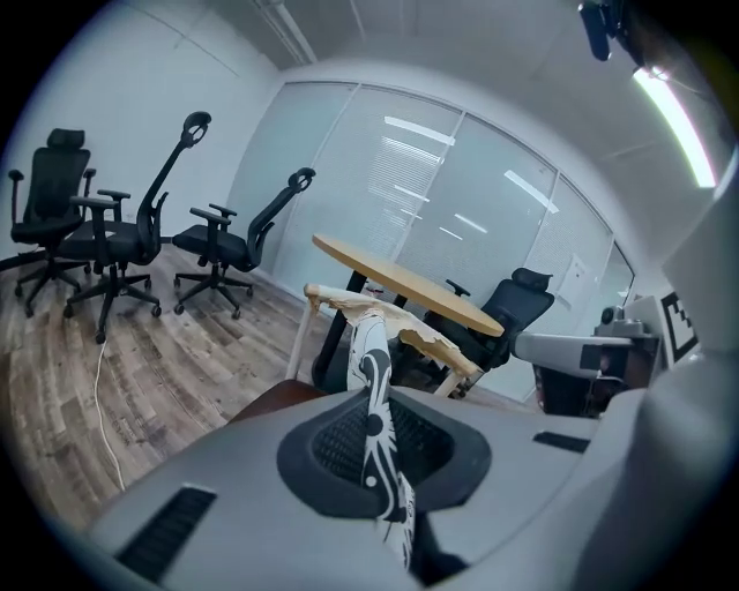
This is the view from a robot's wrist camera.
Query: When you look at this photo, can you tell me which of the two, the surface at 363,300 or the surface at 281,311, is positioned farther away from the camera that took it?
Result: the surface at 281,311
Query: Is it the surface at 483,232 or the surface at 370,307 that's farther from the camera?
Result: the surface at 483,232
Query: Tell me if the surface at 249,219 is nearer to the camera than 110 centimetres. (yes/no)
Result: no
